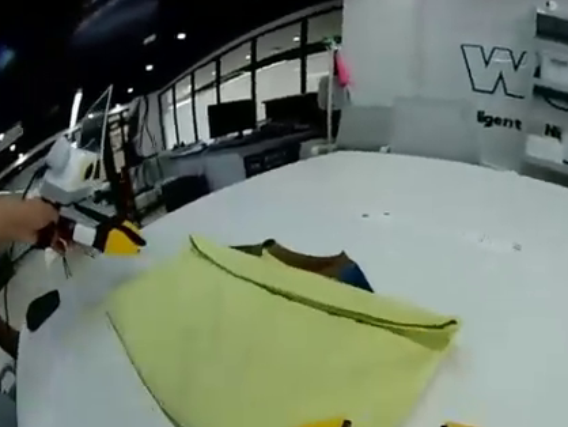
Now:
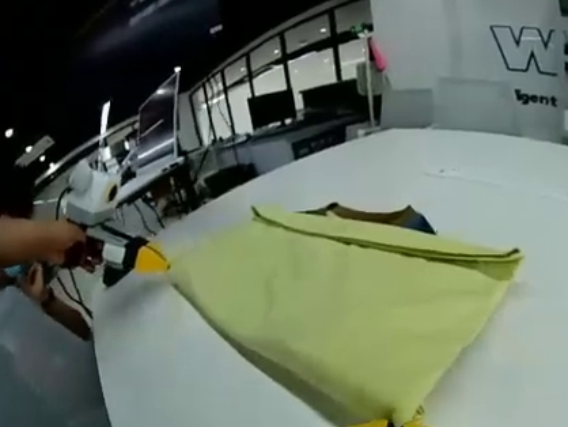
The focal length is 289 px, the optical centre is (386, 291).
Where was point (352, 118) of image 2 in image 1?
[308, 134]
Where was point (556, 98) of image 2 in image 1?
[521, 121]
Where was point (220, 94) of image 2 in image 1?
[188, 97]
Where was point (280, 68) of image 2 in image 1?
[248, 75]
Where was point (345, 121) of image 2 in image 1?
[301, 137]
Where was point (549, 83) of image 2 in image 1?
[515, 106]
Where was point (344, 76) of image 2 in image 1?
[308, 89]
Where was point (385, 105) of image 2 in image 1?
[342, 122]
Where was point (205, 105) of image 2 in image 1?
[173, 107]
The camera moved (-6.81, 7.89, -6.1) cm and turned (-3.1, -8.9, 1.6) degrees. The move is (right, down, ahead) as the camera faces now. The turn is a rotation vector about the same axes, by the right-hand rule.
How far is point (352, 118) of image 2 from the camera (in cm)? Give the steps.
Same point in image 1: (308, 134)
Lens distortion: too large to triangulate
Estimated depth ≈ 224.6 cm
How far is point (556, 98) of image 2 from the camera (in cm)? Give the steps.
Same point in image 1: (521, 121)
Lens distortion: too large to triangulate
Estimated depth ≈ 170.2 cm
